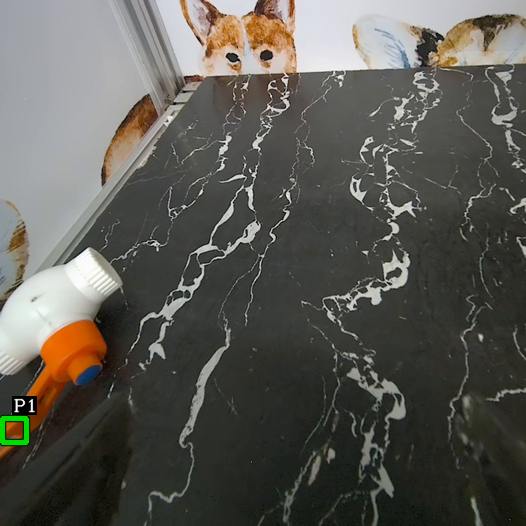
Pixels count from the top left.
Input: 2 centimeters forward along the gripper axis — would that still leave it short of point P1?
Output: Yes.
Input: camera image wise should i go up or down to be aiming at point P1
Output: Down.
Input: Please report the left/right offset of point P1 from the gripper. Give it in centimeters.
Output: Left 14 centimeters.
